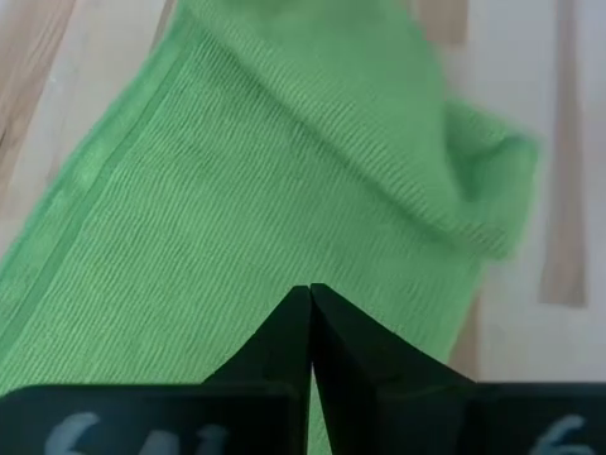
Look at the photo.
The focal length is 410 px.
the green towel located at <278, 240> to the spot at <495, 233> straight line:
0.076 meters
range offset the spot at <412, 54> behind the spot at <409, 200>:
0.025 meters
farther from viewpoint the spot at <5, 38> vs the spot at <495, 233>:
The spot at <5, 38>
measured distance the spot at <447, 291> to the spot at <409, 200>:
0.034 meters
